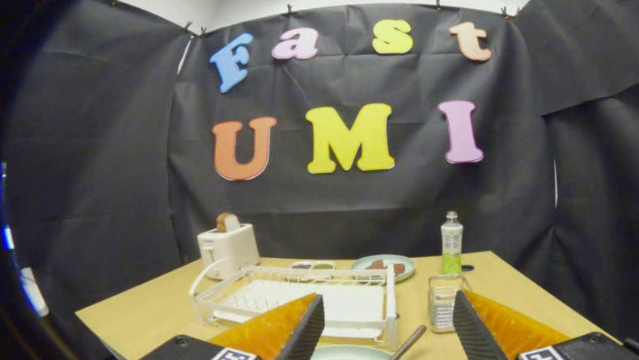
### distance camera the spot at <538, 216>
[cm] Just the number.
78.7

### Which is farther out, the spot at <407, 20> or the spot at <352, 300>?
spot at <407, 20>

### Tell me the distance from the viewpoint to the spot at <358, 154>. [cm] Just the number.
102.5

### Let me know the depth of the spot at <426, 358>. [cm] Just the number.
28.6

### What's the camera depth reading for the spot at <412, 210>? [cm] Just the number.
95.4

